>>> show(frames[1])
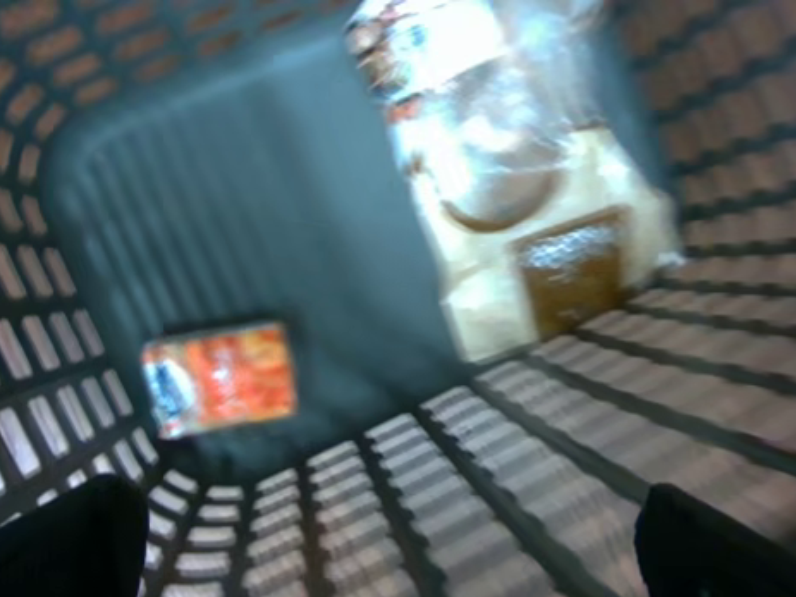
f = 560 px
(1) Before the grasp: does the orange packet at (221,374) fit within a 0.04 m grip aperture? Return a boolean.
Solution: false
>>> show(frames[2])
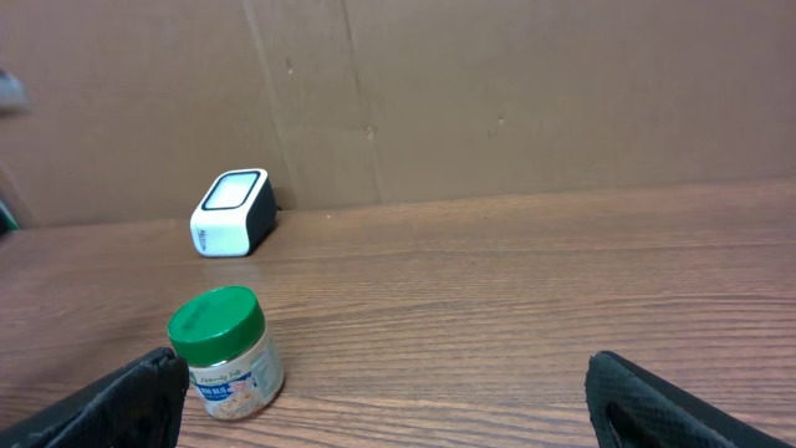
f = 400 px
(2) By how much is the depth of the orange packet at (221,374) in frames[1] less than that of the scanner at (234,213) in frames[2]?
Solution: 0.248 m
